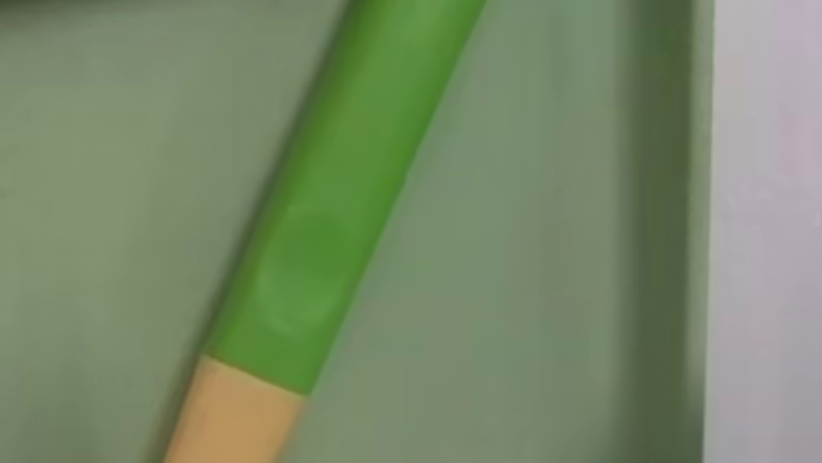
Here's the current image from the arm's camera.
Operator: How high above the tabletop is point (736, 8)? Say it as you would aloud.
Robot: Zero inches
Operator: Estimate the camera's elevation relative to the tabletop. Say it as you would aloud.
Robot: Six inches
